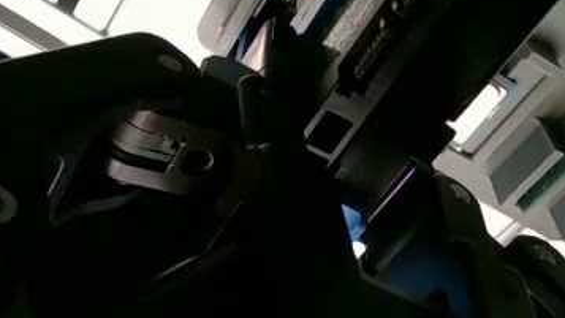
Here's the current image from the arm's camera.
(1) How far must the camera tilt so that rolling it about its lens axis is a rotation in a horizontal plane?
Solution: about 34 deg
